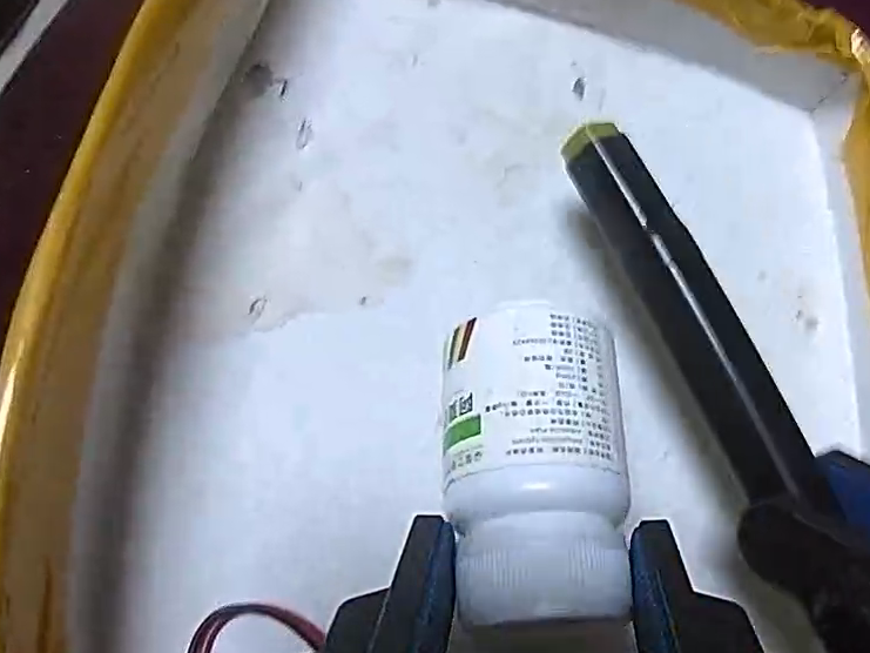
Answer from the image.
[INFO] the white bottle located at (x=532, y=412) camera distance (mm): 126
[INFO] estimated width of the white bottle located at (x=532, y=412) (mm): 33
